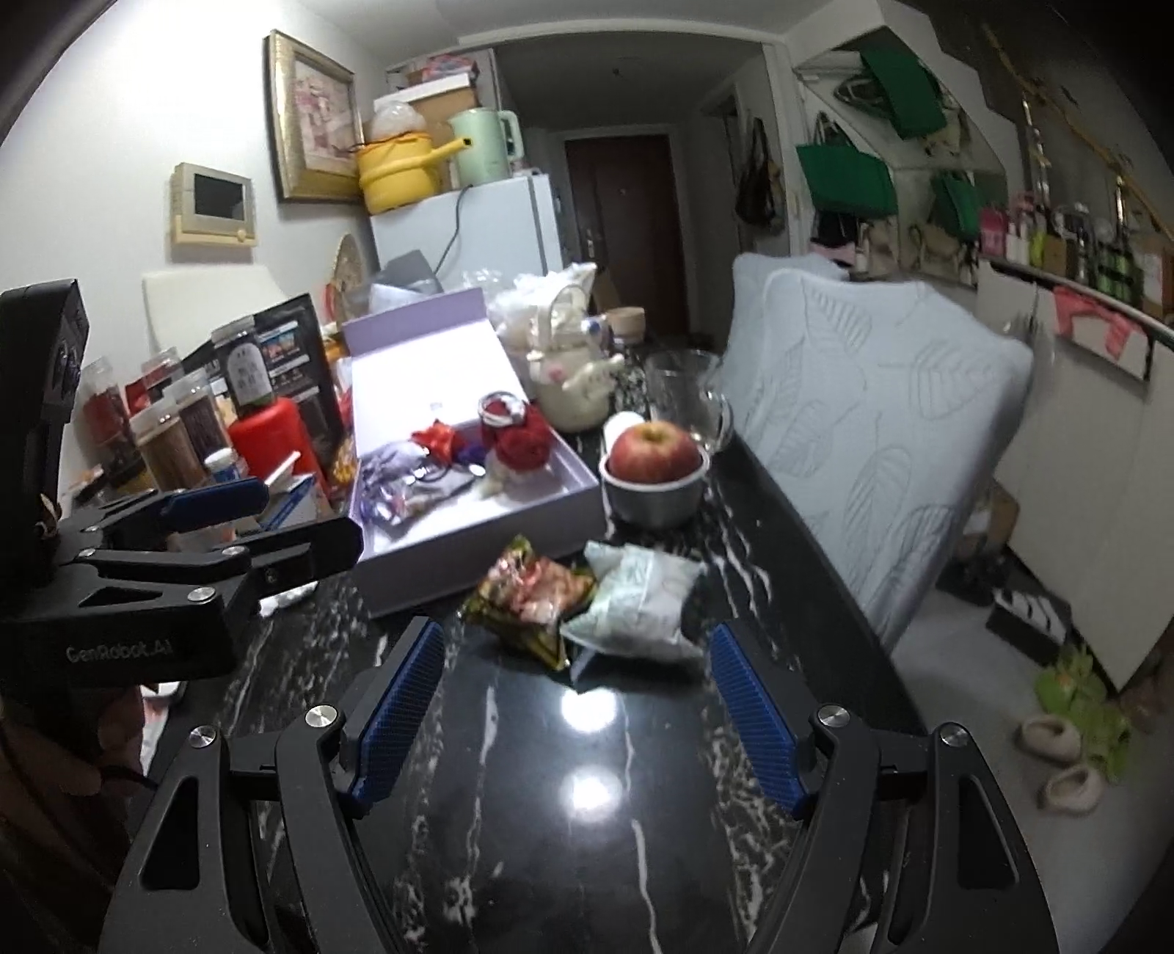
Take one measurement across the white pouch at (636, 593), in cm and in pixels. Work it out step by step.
Actual span ≈ 7.2 cm
Opposite edges: (627, 658), (644, 548)
Span in the image = √((644 − 627)² + (658 − 548)²) = 111 px
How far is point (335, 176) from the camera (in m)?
0.808
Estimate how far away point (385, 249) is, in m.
1.030
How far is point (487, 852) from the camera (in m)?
0.182
